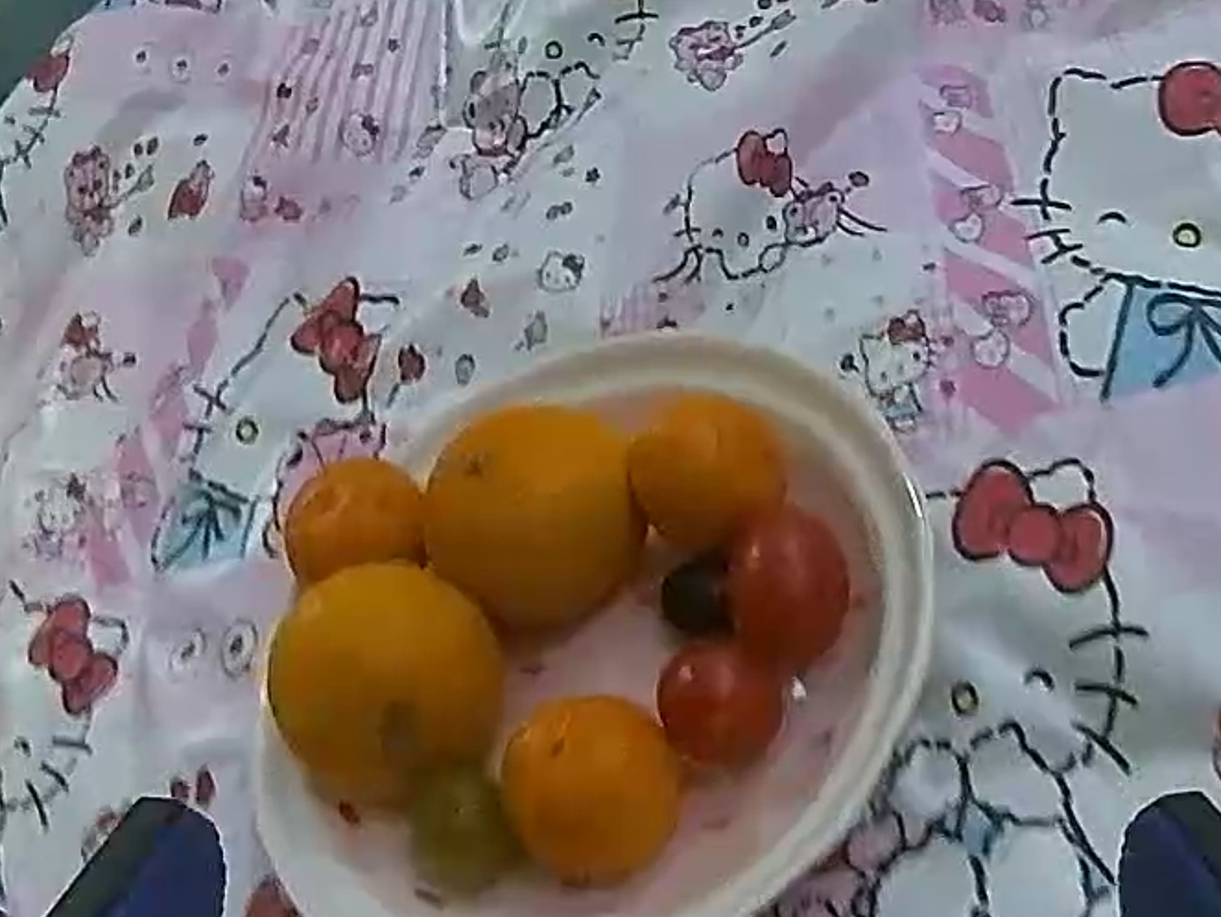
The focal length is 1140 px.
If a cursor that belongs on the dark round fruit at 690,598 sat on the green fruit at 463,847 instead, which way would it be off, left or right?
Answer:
left
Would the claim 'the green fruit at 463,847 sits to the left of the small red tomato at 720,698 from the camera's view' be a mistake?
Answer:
no
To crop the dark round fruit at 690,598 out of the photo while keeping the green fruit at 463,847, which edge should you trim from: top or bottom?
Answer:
top
